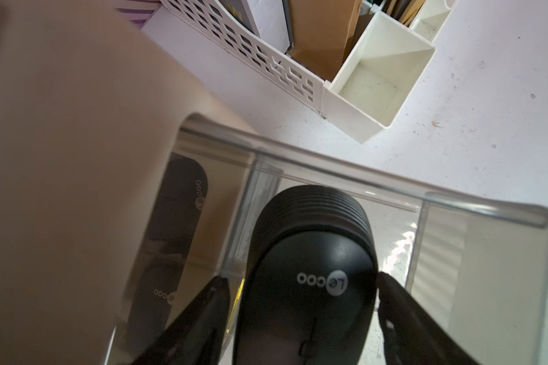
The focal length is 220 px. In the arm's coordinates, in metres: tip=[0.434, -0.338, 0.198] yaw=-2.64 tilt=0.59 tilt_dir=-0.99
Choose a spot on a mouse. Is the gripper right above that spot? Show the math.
Mouse: at (312, 229)
Where the gripper would land: (300, 288)
Gap right in the picture ~ 0.005 m
Gap up in the picture ~ 0.025 m
Picture right, in the arm's axes = (cos(yaw), sin(yaw)) = (cos(-2.64), sin(-2.64)) = (-0.877, -0.481)
Picture up, in the arm's axes = (-sin(yaw), cos(yaw)) = (0.481, -0.877)
Move = gap right * picture right + gap up * picture up = 0.005 * (-0.877, -0.481) + 0.025 * (0.481, -0.877) = (0.008, -0.024) m
Target = tip + move = (0.434, -0.338) + (0.008, -0.024) = (0.442, -0.362) m
Distance to move = sqrt(0.008**2 + (-0.024)**2) = 0.025 m
Lined up (within 0.02 m)? 0.025 >= 0.02, so no
